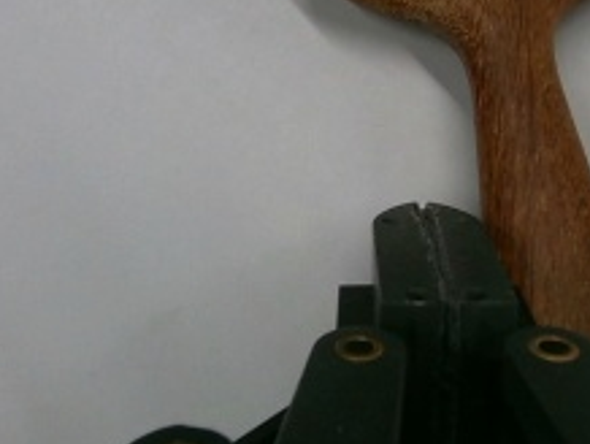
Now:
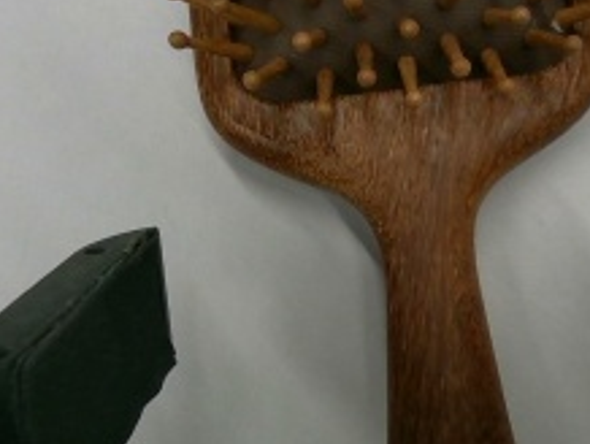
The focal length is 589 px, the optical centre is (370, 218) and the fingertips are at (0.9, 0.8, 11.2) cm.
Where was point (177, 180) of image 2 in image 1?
[261, 35]
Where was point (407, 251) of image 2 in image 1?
[493, 51]
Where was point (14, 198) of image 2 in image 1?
[108, 54]
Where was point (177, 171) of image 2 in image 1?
[262, 29]
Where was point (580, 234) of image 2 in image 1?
out of view
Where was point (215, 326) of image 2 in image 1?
[299, 156]
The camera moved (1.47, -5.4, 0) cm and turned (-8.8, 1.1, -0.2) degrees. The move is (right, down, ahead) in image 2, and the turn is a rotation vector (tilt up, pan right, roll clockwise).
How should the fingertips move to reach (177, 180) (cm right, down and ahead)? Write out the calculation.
Match in image 1: (261, 35)
Lens distortion: small
With the camera's turn undone = (261, 35) rotated by (8.8, -1.1, 0.2) degrees = (243, -71)
Parallax in y = -71 - 180 = -251 px
Pixels from centre = -71 - 218 = -289 px
Depth = (focal length × move down - pixels from centre × move ahead) / parallax = (589 × (-5.4) - (-289) × 0) / (-251) = (-3180.6 - 0) / (-251) = -3180.6 / (-251) = 12.7 cm
Right of the camera = (x - centre x) × depth / focal length = (177 - 370) × 12.7 / 589 = -4.2 cm
Down from the camera = (y - centre y) × depth / focal length = (180 - 218) × 12.7 / 589 = -0.8 cm
From the fingertips = (right, down, depth) - fingertips = (-4.2, -0.8, 12.7) - (0.9, 0.8, 11.2) = (-5.1, -1.6, 1.5) cm
Would the fingertips close on that exact spot? no
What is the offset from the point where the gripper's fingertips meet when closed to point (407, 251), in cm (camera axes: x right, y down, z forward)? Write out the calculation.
Match in image 1: (493, 51)
Lens distortion: small
With the camera's turn undone = (493, 51) rotated by (8.8, -1.1, 0.2) degrees = (489, -51)
Parallax in y = -51 - 251 = -302 px
Pixels from centre = -51 - 218 = -269 px
Depth = (focal length × move down - pixels from centre × move ahead) / parallax = (589 × (-5.4) - (-269) × 0) / (-302) = (-3180.6 - 0) / (-302) = -3180.6 / (-302) = 10.5 cm
Right of the camera = (x - centre x) × depth / focal length = (407 - 370) × 10.5 / 589 = 0.7 cm
Down from the camera = (y - centre y) × depth / focal length = (251 - 218) × 10.5 / 589 = 0.6 cm
From the fingertips = (right, down, depth) - fingertips = (0.7, 0.6, 10.5) - (0.9, 0.8, 11.2) = (-0.2, -0.2, -0.7) cm
Would the fingertips close on that exact spot? yes
